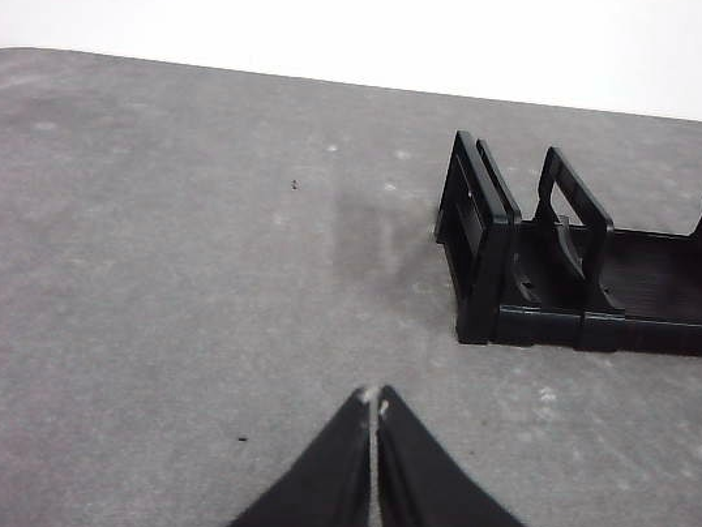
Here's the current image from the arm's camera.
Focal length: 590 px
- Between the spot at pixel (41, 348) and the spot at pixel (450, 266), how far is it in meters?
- 0.236 metres
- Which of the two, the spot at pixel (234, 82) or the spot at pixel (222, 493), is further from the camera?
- the spot at pixel (234, 82)
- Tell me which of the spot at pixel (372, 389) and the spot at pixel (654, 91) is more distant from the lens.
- the spot at pixel (654, 91)
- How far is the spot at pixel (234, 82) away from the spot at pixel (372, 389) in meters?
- 0.483 metres
